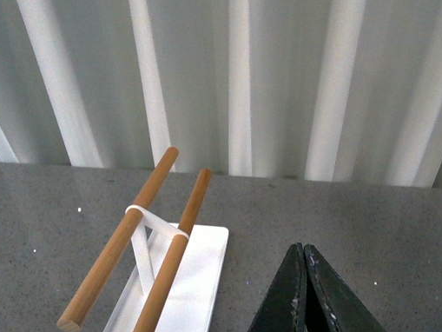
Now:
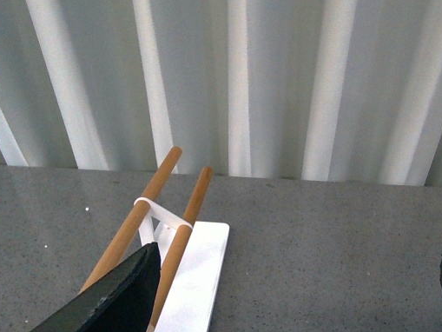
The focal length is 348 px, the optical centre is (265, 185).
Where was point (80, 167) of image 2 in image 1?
[73, 164]
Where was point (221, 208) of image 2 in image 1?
[220, 209]
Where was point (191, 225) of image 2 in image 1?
[187, 234]
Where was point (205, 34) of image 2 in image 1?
[204, 25]
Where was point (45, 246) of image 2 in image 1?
[34, 250]
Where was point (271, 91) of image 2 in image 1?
[274, 87]
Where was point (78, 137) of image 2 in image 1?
[71, 134]
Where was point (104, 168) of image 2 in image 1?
[99, 165]
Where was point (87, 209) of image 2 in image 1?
[79, 209]
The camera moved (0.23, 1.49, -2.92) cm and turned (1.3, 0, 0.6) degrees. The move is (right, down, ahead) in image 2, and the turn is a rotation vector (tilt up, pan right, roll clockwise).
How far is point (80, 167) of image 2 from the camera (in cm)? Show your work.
Match in image 1: (73, 164)
Lens distortion: small
Corrected for the turn = (73, 164) rotated by (-1.3, 0, -0.6) degrees = (73, 174)
Disparity in x = 73 − 80 = -7 px, too small to triangulate
Depth by eye ≈ 69.5 cm
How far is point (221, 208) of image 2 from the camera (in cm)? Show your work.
Match in image 1: (220, 209)
Lens distortion: small
Corrected for the turn = (220, 209) rotated by (-1.3, 0, -0.6) degrees = (220, 217)
Disparity in y = 217 − 208 = 9 px, too small to triangulate
Depth by eye ≈ 59.8 cm
